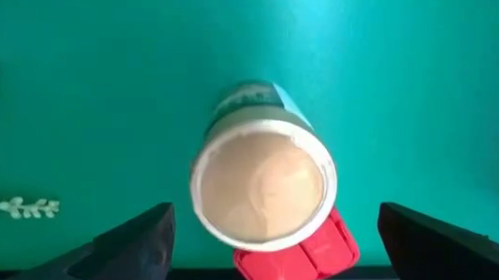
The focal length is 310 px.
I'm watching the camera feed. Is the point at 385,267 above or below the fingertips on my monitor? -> Below
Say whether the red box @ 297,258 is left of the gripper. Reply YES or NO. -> NO
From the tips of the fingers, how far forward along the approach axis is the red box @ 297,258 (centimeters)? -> Approx. 4.9cm
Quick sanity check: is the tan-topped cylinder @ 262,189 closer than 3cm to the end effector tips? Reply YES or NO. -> YES
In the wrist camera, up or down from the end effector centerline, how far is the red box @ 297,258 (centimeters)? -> 5.7cm down
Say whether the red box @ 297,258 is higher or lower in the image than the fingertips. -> Lower
